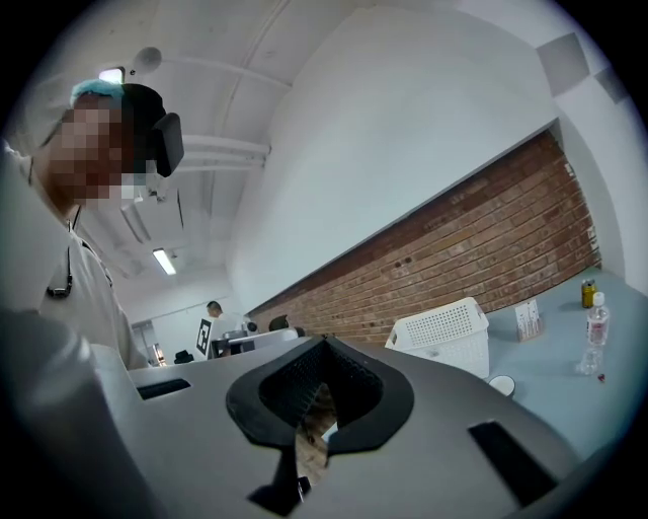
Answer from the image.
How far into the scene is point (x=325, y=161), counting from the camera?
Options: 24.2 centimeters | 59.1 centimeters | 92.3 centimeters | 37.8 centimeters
92.3 centimeters
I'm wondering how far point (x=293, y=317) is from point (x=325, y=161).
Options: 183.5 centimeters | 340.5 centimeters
183.5 centimeters
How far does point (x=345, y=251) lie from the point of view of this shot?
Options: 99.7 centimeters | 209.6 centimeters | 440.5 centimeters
99.7 centimeters
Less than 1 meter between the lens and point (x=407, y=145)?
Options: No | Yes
Yes
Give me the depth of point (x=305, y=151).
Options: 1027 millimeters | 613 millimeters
1027 millimeters
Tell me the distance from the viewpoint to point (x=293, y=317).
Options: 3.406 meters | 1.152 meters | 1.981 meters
1.981 meters
